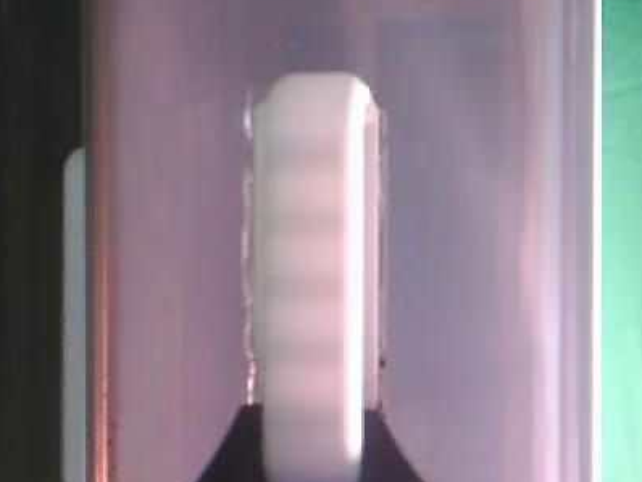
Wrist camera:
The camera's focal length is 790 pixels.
Is the point at (52, 63) located more distant from the camera compared to the point at (350, 216)? Answer yes or no.
Yes
What is the depth value of the point at (45, 450) in millimetres?
254
The point at (350, 216) and the point at (52, 63): distance in millimetres?
192
Could you estimate how far the point at (23, 95) is from the camera in millimetres?
256
please estimate depth for the point at (73, 315)
Measure in millimetres.
255
What's the spatial distance between the point at (73, 315) and the point at (45, 450) in millimetres?
44
Based on this photo, what's the distance between the point at (23, 95) and the point at (31, 236) in millimetres?
46
From the camera, how far is the point at (31, 236) in millimetres?
255
